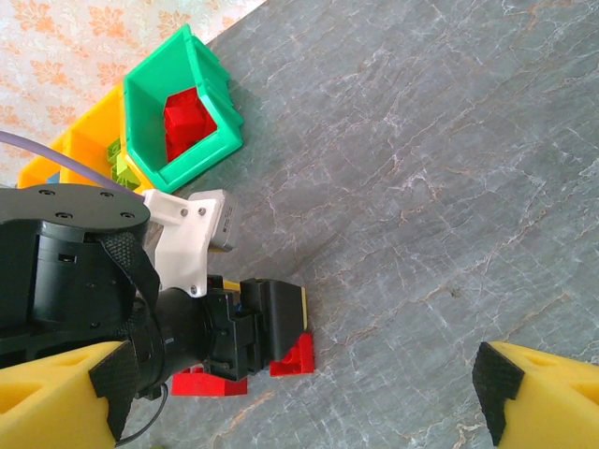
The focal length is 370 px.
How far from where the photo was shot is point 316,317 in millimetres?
323

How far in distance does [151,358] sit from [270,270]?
0.566ft

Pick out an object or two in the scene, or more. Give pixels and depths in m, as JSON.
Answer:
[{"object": "green bin", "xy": [202, 164], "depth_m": 0.418}]

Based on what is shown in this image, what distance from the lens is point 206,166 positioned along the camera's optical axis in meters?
0.427

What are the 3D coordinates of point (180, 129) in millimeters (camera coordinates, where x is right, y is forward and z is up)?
(-148, 439, 111)

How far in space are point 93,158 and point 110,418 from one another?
0.538 meters

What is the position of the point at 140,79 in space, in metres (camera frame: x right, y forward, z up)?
(-0.219, 0.490, 0.191)

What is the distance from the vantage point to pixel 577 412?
0.060 meters

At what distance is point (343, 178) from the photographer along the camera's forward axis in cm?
35.7

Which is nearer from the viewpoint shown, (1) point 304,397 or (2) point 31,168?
(1) point 304,397

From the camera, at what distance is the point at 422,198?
0.310 m

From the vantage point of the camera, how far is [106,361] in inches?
3.12

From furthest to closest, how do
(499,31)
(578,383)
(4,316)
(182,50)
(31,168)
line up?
(31,168)
(182,50)
(499,31)
(4,316)
(578,383)

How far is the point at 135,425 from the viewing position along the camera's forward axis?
15.17 inches

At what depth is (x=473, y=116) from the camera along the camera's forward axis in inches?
12.28

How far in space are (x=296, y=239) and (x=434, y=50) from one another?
228 millimetres

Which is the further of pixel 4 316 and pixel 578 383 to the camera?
pixel 4 316

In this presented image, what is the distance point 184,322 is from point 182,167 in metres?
0.242
